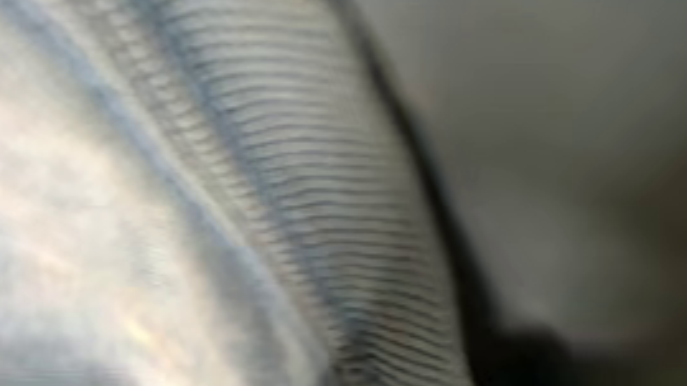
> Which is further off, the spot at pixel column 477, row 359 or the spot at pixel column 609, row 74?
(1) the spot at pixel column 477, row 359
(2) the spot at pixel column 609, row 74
(1)
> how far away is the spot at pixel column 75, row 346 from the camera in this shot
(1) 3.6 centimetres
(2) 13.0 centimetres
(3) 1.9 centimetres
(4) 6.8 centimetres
(2)
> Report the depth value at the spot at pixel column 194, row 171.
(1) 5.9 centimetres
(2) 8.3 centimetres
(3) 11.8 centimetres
(2)
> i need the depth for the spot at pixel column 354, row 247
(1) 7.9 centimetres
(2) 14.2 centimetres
(1)
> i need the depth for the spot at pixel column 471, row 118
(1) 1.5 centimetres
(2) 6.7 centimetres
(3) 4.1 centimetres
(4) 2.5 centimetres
(2)
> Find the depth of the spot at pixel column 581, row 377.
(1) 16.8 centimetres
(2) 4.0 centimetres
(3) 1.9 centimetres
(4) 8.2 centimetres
(4)
